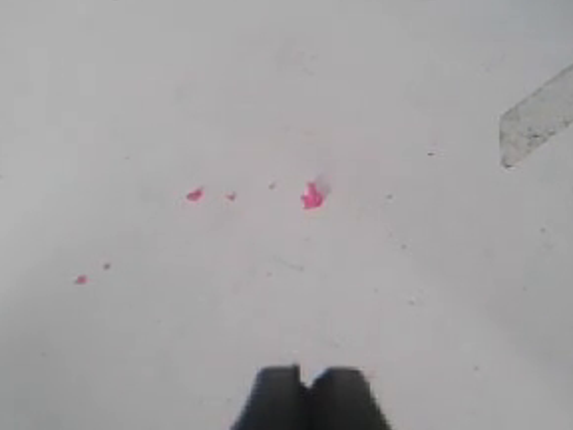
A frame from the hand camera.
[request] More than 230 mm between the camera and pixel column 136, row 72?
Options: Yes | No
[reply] Yes
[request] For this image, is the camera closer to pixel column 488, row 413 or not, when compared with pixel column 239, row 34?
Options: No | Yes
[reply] Yes
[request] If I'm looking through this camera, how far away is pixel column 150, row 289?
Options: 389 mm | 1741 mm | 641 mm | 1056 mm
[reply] 389 mm
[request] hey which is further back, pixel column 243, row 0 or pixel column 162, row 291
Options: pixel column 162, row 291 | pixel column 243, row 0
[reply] pixel column 243, row 0
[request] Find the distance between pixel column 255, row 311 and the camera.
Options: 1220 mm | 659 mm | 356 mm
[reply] 356 mm
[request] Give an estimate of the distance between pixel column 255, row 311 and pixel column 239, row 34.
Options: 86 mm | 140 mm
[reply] 140 mm
